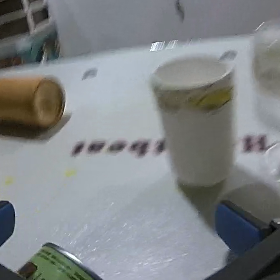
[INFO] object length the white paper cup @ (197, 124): 4 inches
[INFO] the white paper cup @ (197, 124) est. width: 2 inches
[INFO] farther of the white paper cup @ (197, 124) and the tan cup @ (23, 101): The tan cup
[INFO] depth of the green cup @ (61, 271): 5 inches
